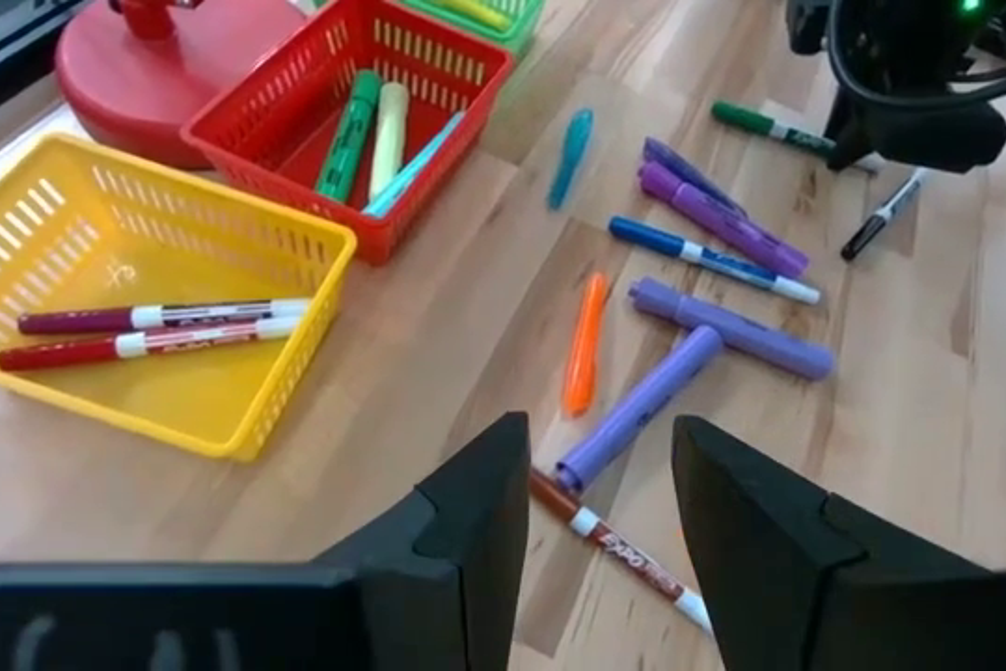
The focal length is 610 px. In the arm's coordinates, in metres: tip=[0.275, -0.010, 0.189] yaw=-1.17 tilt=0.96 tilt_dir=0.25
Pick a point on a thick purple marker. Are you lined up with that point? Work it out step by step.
Thick purple marker: pixel (580, 466)
Going straight down, the gripper lands at: (491, 621)
Offset right in the picture ≈ 0.035 m
Offset up in the picture ≈ 0.065 m
Picture right, in the arm's axes = (cos(yaw), sin(yaw)) = (cos(-1.17), sin(-1.17)) = (0.390, -0.921)
Picture up, in the arm's axes = (-sin(yaw), cos(yaw)) = (0.921, 0.390)
Move = offset right × picture right + offset up × picture up = 0.035 × (0.390, -0.921) + 0.065 × (0.921, 0.390) = (0.074, -0.007) m
New position = tip + move = (0.275, -0.010) + (0.074, -0.007) = (0.349, -0.017) m
Length of the move = √(0.074² + (-0.007)²) = 0.074 m
Lined up (within 0.02 m)? 0.074 ≥ 0.02, so no
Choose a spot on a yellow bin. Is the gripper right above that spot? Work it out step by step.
Yellow bin: pixel (99, 232)
Going straight down, the gripper lands at: (491, 621)
Offset right in the picture ≈ -0.213 m
Offset up in the picture ≈ 0.171 m
Picture right, in the arm's axes = (cos(yaw), sin(yaw)) = (cos(-1.17), sin(-1.17)) = (0.390, -0.921)
Picture up, in the arm's axes = (-sin(yaw), cos(yaw)) = (0.921, 0.390)
Move = offset right × picture right + offset up × picture up = -0.213 × (0.390, -0.921) + 0.171 × (0.921, 0.390) = (0.074, 0.263) m
New position = tip + move = (0.275, -0.010) + (0.074, 0.263) = (0.349, 0.253) m
Length of the move = √(0.074² + 0.263²) = 0.273 m
Lined up (within 0.02 m)? 0.273 ≥ 0.02, so no
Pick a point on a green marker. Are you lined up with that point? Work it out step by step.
Green marker: pixel (336, 178)
Going straight down, the gripper lands at: (491, 621)
Offset right in the picture ≈ -0.106 m
Offset up in the picture ≈ 0.221 m
Picture right, in the arm's axes = (cos(yaw), sin(yaw)) = (cos(-1.17), sin(-1.17)) = (0.390, -0.921)
Picture up, in the arm's axes = (-sin(yaw), cos(yaw)) = (0.921, 0.390)
Move = offset right × picture right + offset up × picture up = -0.106 × (0.390, -0.921) + 0.221 × (0.921, 0.390) = (0.162, 0.184) m
New position = tip + move = (0.275, -0.010) + (0.162, 0.184) = (0.437, 0.174) m
Length of the move = √(0.162² + 0.184²) = 0.245 m
Lined up (within 0.02 m)? 0.245 ≥ 0.02, so no
